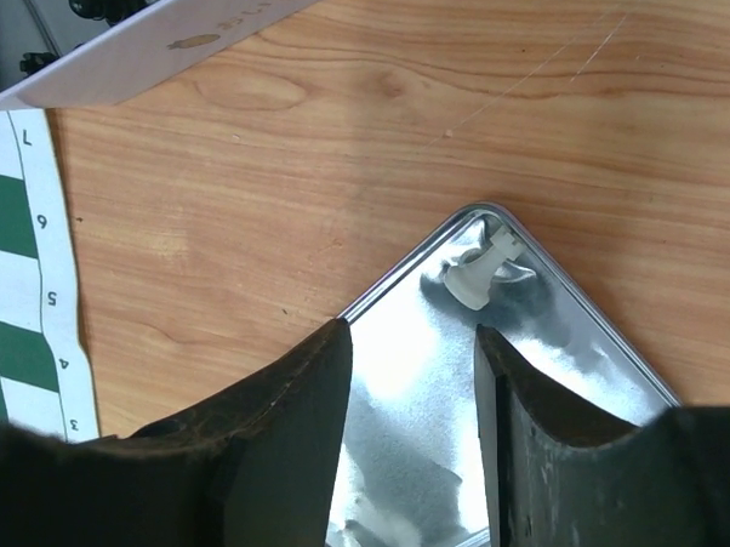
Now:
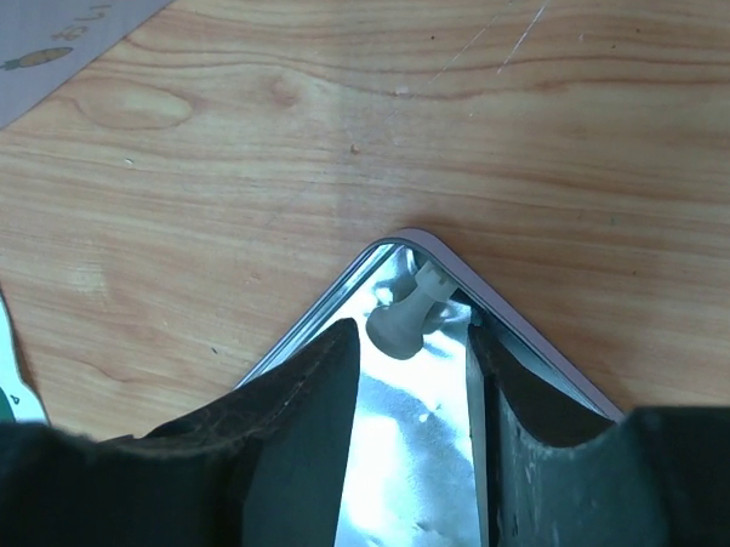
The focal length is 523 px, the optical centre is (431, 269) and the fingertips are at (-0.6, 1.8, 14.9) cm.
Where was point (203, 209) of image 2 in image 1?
[299, 181]
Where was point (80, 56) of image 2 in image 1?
[219, 44]
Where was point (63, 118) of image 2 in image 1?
[181, 97]
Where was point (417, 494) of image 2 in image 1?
[453, 444]
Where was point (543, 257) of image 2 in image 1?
[593, 228]
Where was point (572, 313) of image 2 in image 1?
[611, 275]
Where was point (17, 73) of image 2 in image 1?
[173, 52]
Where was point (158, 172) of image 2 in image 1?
[262, 148]
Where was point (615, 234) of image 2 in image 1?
[652, 210]
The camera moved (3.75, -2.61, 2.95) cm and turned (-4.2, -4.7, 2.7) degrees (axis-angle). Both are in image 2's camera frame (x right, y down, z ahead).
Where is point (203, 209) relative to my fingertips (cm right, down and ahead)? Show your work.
Match in image 1: (299, 181)
Lens distortion: small
Corrected for the turn = (299, 181) rotated by (4.2, 4.7, -2.7) degrees = (337, 148)
Shift in x = 337 - 203 = 134 px
Pixels from centre = 337 - 431 = -94 px
Depth = (focal length * move right - pixels from centre * move ahead) / shift = (523 * 3.75 - (-94) * 2.95) / 134 = (1961.25 - (-277.3)) / 134 = 2238.55 / 134 = 16.7 cm
Right of the camera = (x - centre x) * depth / focal length = (203 - 431) * 16.7 / 523 = -7.3 cm
Down from the camera = (y - centre y) * depth / focal length = (209 - 269) * 16.7 / 523 = -1.9 cm
From the fingertips = (right, down, depth) - fingertips = (-7.3, -1.9, 16.7) - (-0.6, 1.8, 14.9) = (-6.7, -3.7, 1.8) cm
Between the fingers? no
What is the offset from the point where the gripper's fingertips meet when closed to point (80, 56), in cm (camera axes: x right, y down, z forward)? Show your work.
Match in image 1: (219, 44)
Lens distortion: small
Corrected for the turn = (219, 44) rotated by (4.2, 4.7, -2.7) degrees = (250, 14)
Shift in x = 250 - 80 = 170 px
Pixels from centre = 250 - 431 = -181 px
Depth = (focal length * move right - pixels from centre * move ahead) / shift = (523 * 3.75 - (-181) * 2.95) / 170 = (1961.25 - (-533.95)) / 170 = 2495.2 / 170 = 14.7 cm
Right of the camera = (x - centre x) * depth / focal length = (80 - 431) * 14.7 / 523 = -9.9 cm
Down from the camera = (y - centre y) * depth / focal length = (56 - 269) * 14.7 / 523 = -6.0 cm
From the fingertips = (right, down, depth) - fingertips = (-9.9, -6.0, 14.7) - (-0.6, 1.8, 14.9) = (-9.3, -7.8, -0.2) cm
Between the fingers? no
